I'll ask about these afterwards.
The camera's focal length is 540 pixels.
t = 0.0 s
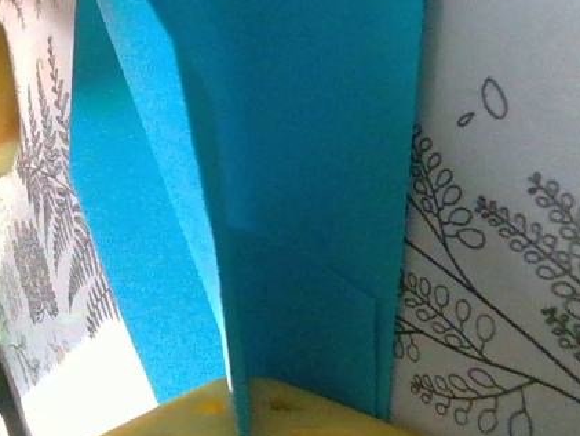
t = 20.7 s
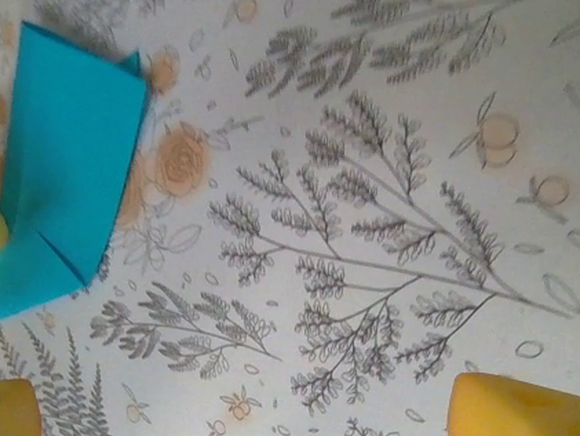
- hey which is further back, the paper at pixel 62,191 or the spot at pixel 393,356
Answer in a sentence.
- The paper at pixel 62,191 is the more distant one.
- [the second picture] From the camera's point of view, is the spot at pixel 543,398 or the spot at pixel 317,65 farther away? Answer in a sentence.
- The spot at pixel 317,65 is farther.
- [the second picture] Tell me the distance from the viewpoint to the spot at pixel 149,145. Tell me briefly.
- Close to 225 millimeters.
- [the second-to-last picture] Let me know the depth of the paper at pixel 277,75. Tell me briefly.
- Looks like 74 millimeters.
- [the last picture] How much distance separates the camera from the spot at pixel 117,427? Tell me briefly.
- About 246 millimeters.
